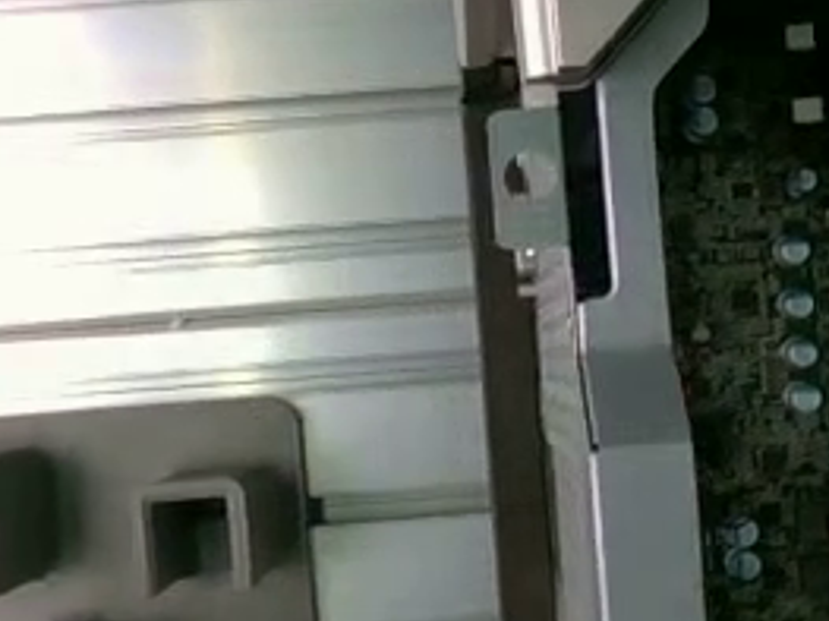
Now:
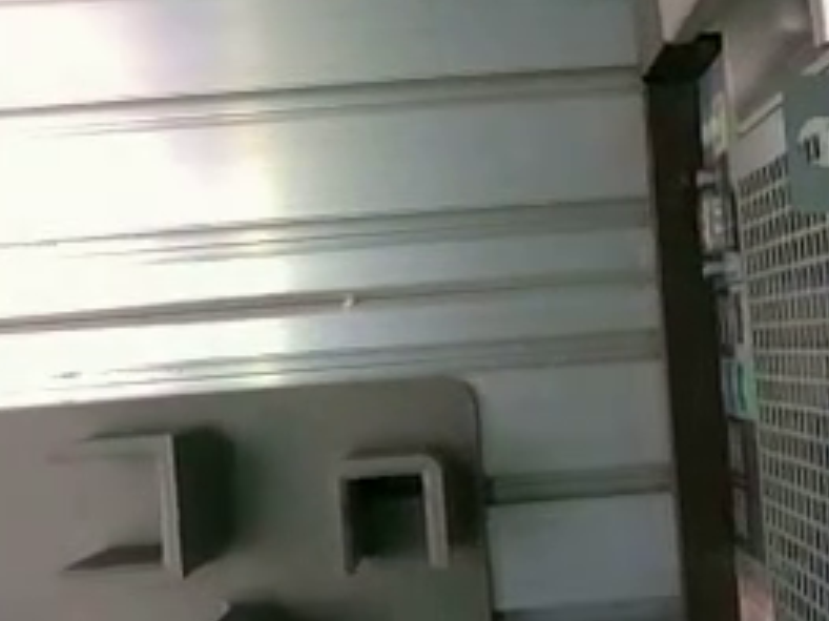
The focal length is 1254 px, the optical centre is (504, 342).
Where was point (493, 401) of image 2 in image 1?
[320, 422]
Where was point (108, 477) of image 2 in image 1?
out of view
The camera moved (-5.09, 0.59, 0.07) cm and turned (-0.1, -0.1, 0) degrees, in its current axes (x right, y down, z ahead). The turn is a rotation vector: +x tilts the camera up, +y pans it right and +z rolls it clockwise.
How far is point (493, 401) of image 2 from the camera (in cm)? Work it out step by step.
Match in image 1: (320, 422)
Lens distortion: small
Without the rotation = (320, 422) rotated by (0.1, 0.1, 0) degrees = (322, 420)
Disparity in x = 322 - 493 = -171 px
Pixels from centre = 322 - 504 = -182 px
Depth = (focal length · move right - pixels from centre · move ahead) / disparity = (1254 · (-5.09) - (-182) · 0.07) / (-171) = (-6382.86 - (-12.74)) / (-171) = -6370.12 / (-171) = 37.3 cm
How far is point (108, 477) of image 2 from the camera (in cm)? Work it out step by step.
Match in image 1: out of view, so can't triangulate
Depth by eye ≈ 36.2 cm
